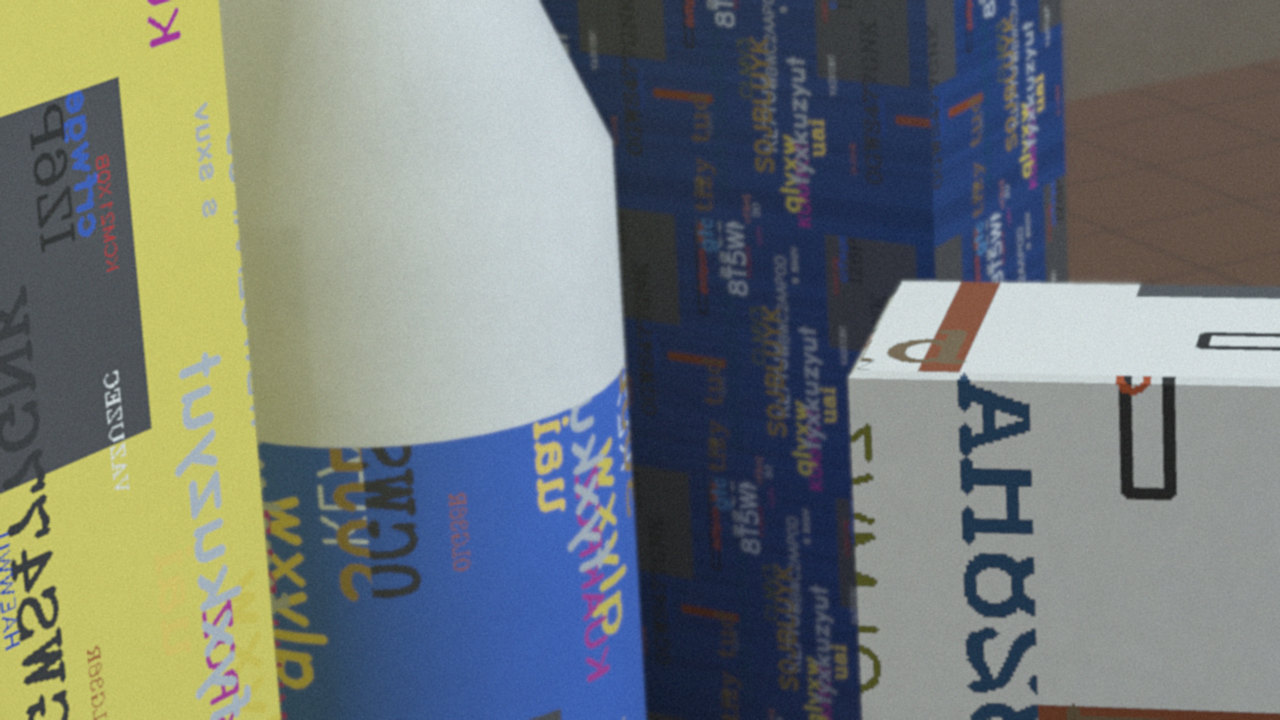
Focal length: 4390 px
Guess how far the surface at (646, 209) is from the lens. I need it in millimetres.
=> 805 mm
Nearer to camera: the surface at (807, 392), or the surface at (110, 265)?
=> the surface at (110, 265)
Check whether the distance from the camera to the surface at (980, 327) exceeds 1300 mm. True or false?
=> false
depth from camera for the surface at (299, 269)
I need it in millimetres.
=> 678 mm
If I'm looking through this camera, how far away is the surface at (795, 403)? I need it in millimetres.
=> 800 mm
The surface at (999, 237) — depth? I need it in millimetres.
=> 794 mm
how far between the surface at (999, 237) and the surface at (299, 269)
I need it in millimetres.
=> 165 mm
